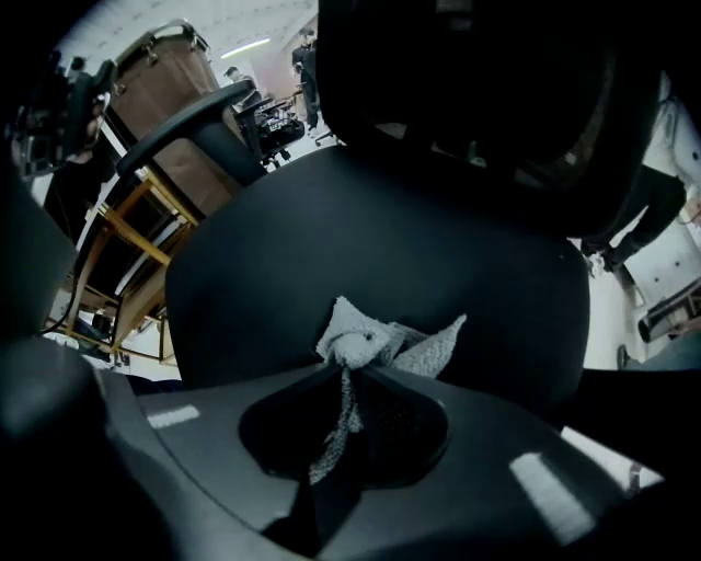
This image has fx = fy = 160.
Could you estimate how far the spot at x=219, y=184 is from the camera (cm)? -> 48.1 centimeters
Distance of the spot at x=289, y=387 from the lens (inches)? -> 2.7 inches
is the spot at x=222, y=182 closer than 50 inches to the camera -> yes
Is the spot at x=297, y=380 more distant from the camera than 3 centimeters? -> yes
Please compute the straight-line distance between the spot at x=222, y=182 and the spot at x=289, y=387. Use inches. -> 29.7 inches
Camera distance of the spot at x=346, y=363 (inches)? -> 3.9 inches
